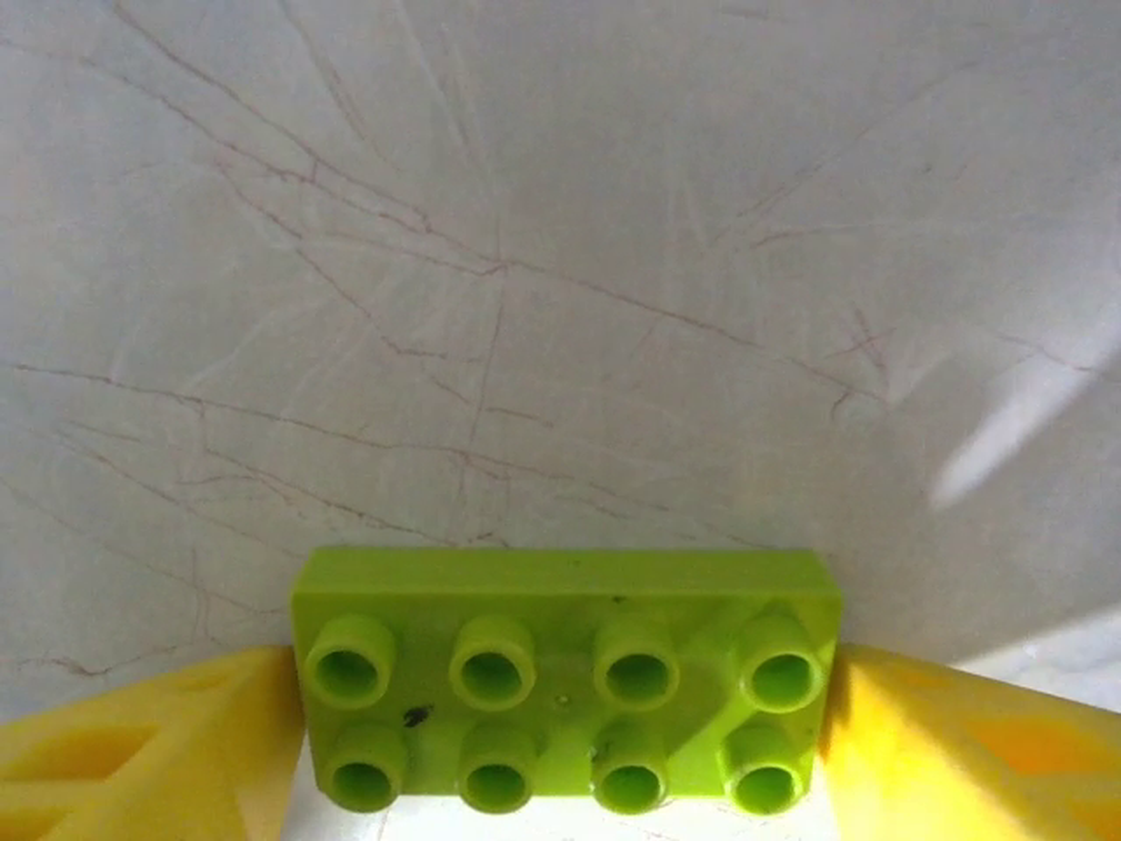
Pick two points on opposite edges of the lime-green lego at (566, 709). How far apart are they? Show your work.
True size ~ 3.2 cm
Edges: (566, 795), (567, 551)
Size in pixels = sqrt((567 - 566)**2 + (795 - 551)**2) = 244 px
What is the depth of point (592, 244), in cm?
7.3
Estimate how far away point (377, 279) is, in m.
0.074
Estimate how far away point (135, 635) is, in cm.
9.1
